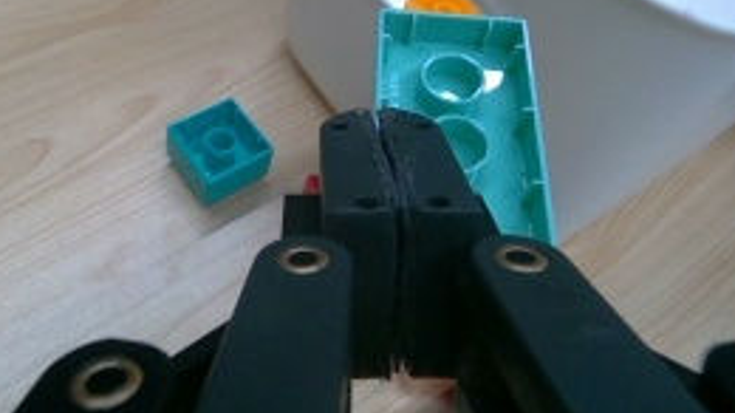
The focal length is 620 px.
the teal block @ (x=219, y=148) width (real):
1.4 in
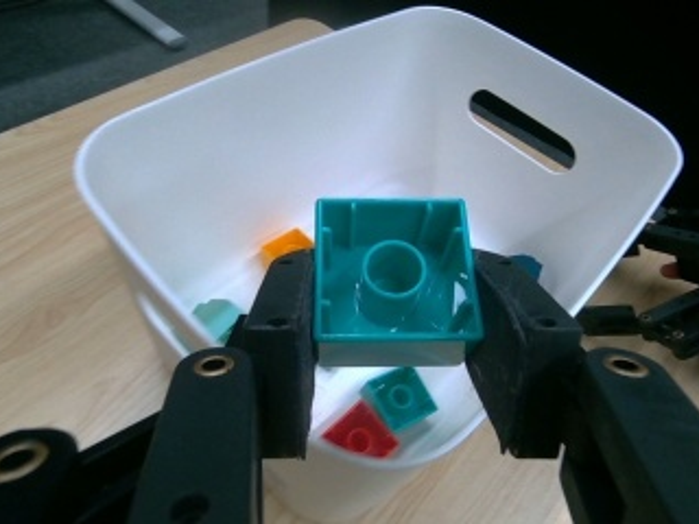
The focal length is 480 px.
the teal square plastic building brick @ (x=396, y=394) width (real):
1.2 in
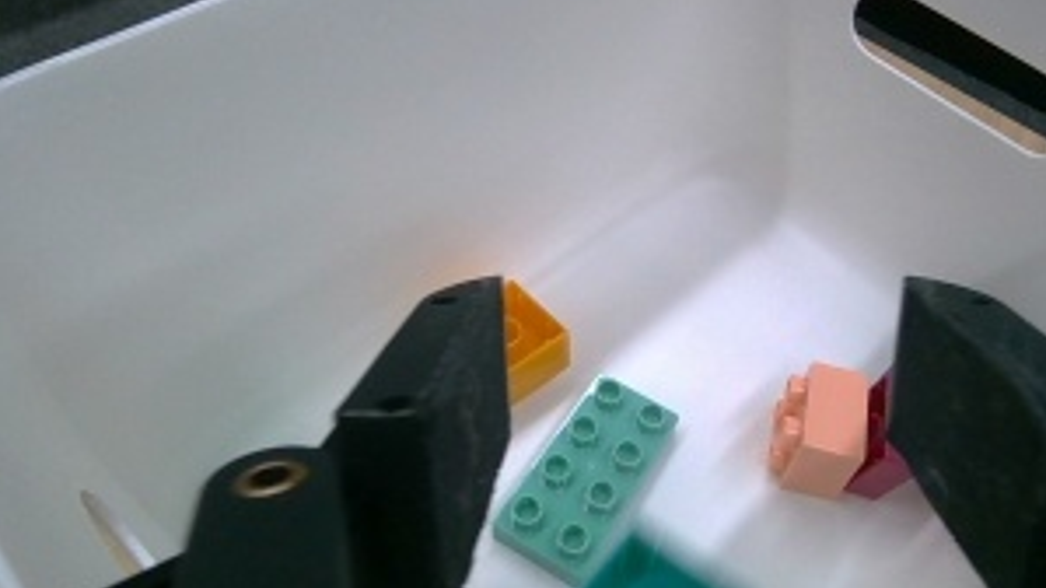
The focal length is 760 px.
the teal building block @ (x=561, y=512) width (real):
1.1 in
